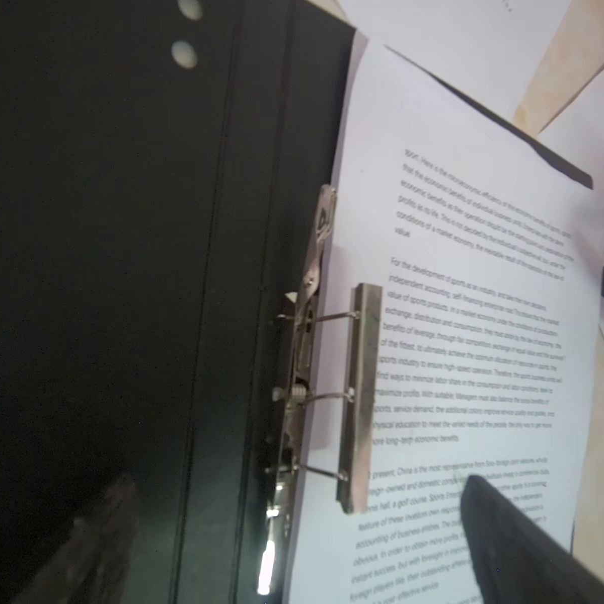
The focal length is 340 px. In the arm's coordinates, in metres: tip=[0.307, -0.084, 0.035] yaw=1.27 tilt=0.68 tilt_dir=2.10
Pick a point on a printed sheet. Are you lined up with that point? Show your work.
Printed sheet: at (452, 323)
Spot straight below the gripper: (259, 463)
Offset right in the image: about 0.098 m
Offset up in the image: about 0.042 m
Image right, in the arm's axes = (cos(yaw), sin(yaw)) = (cos(1.27), sin(1.27)) = (0.296, 0.955)
Image up, in the arm's axes = (-sin(yaw), cos(yaw)) = (-0.955, 0.296)
Move = offset right * image right + offset up * image up = 0.098 * (0.296, 0.955) + 0.042 * (-0.955, 0.296) = (-0.011, 0.106) m
Goal = tip + move = (0.307, -0.084) + (-0.011, 0.106) = (0.296, 0.022) m
Length of the move = sqrt((-0.011)^2 + 0.106^2) = 0.107 m
Lined up (within 0.02 m)? 0.107 >= 0.02, so no
